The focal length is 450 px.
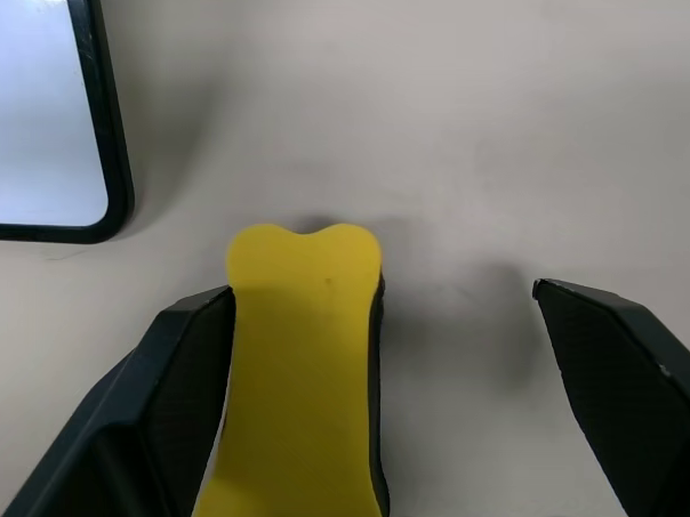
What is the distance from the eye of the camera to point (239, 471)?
0.08 m

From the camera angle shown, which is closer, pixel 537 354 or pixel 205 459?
pixel 205 459

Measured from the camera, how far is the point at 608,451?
0.08m

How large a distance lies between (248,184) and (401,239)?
4.2 centimetres

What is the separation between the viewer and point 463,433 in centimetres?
10.6

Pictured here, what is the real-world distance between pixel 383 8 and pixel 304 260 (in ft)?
0.22

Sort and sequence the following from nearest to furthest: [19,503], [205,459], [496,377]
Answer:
[19,503] < [205,459] < [496,377]

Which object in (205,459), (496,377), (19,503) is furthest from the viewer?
(496,377)

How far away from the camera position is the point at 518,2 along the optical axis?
0.12 m

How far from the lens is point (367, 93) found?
0.12 metres

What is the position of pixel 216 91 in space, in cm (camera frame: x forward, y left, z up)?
(11.4, 3.3, 4.2)

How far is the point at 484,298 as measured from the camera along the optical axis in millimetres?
115

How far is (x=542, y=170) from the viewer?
0.391 feet

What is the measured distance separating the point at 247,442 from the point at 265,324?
2.3 centimetres

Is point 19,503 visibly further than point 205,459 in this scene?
No

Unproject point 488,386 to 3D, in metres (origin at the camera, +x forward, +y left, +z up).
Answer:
(0.109, -0.035, -0.031)

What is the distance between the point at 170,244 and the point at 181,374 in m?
0.06

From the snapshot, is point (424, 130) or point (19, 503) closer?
point (19, 503)

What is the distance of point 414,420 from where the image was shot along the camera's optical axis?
107 mm

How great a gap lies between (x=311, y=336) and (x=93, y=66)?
0.244ft

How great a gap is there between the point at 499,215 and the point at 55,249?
11.9 centimetres

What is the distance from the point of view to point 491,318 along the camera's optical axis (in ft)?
0.37

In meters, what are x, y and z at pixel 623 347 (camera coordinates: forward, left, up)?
(0.071, -0.044, -0.014)
